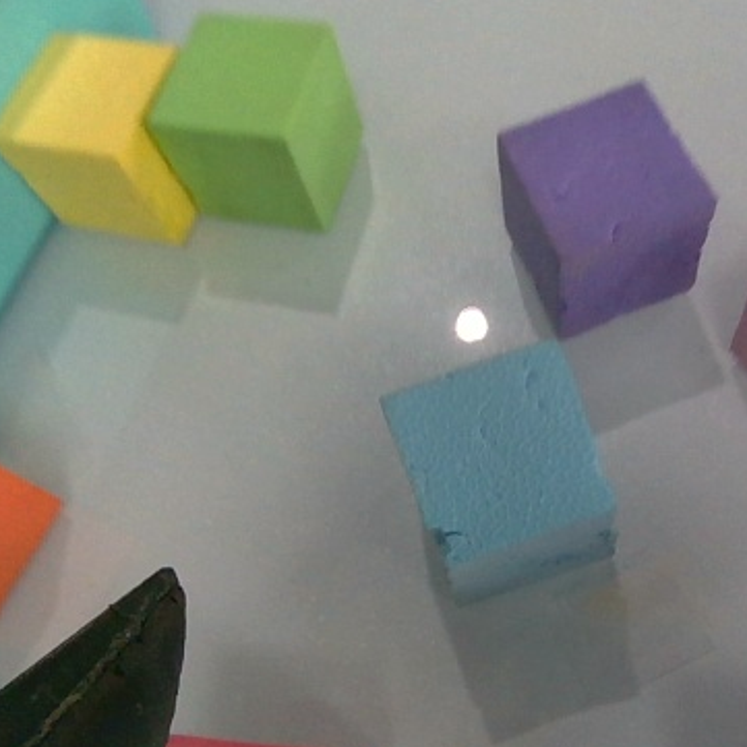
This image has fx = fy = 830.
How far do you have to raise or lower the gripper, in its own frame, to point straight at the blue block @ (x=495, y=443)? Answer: 5.8 centimeters down
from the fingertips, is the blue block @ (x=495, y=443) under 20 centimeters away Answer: yes
